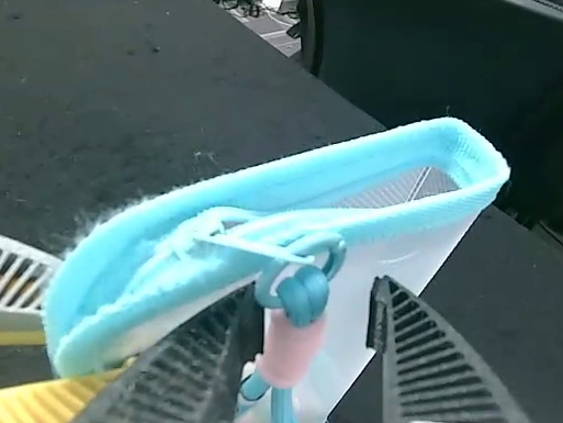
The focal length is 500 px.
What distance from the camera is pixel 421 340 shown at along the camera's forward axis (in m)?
0.10

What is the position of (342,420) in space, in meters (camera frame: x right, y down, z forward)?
(0.036, 0.123, 0.293)

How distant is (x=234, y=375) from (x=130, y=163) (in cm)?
32.2

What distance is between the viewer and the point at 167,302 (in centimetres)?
12.4

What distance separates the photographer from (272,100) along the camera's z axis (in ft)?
1.61

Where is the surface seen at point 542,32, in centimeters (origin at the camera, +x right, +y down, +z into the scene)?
(27.0, -18.5, 50.6)

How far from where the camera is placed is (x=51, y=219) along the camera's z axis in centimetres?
35.1

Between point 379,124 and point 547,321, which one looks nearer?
point 547,321

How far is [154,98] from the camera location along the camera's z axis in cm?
45.9

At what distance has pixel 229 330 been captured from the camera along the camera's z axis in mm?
108

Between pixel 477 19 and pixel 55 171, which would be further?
pixel 477 19

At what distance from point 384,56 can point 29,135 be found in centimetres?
43.6

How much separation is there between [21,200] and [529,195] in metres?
0.62

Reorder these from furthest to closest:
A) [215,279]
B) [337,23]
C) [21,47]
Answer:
[337,23]
[21,47]
[215,279]

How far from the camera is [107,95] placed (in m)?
0.45

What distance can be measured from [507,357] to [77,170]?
34.1 cm

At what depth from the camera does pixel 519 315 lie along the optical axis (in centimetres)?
36.8

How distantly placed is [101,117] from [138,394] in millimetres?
379

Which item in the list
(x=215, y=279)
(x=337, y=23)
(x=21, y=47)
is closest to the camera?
(x=215, y=279)

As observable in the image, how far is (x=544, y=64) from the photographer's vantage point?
533 millimetres

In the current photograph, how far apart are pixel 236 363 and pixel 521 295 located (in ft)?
1.11

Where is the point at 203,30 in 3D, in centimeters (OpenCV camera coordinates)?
(-8.5, -19.8, 55.0)

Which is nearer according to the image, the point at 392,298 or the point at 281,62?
the point at 392,298
